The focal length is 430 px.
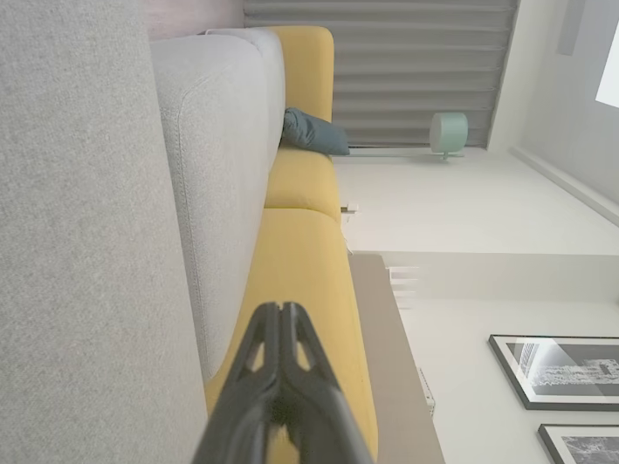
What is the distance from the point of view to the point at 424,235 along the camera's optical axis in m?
2.306

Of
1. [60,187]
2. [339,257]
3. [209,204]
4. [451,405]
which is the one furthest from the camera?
[451,405]

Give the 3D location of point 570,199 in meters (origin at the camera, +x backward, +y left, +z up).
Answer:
(-2.851, -1.659, 0.203)

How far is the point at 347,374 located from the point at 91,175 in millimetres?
802

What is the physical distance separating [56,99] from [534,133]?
4.068 m

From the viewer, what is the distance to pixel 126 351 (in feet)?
0.894

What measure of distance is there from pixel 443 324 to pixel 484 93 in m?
2.493

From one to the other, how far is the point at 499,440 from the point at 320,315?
2.880 feet

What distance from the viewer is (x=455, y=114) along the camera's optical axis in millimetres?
3357

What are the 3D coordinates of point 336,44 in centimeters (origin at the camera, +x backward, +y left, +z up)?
(-358.3, -20.7, 149.0)

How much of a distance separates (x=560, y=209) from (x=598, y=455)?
1670mm

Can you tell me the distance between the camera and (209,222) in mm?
674

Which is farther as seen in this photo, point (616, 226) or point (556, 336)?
point (616, 226)

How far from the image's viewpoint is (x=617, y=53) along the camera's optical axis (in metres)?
2.740

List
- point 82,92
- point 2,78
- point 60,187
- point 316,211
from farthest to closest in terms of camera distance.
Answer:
point 316,211
point 82,92
point 60,187
point 2,78

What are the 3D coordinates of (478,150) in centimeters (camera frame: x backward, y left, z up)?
(-393.4, -147.4, 70.5)

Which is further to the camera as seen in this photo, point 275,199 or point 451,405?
point 275,199

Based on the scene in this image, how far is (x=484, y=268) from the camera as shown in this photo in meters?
2.166

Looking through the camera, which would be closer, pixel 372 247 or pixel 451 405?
pixel 451 405

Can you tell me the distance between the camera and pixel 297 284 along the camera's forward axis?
1.230 m

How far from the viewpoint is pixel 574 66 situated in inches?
128.22

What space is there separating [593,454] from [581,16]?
10.013 feet

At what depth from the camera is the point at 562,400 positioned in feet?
5.205
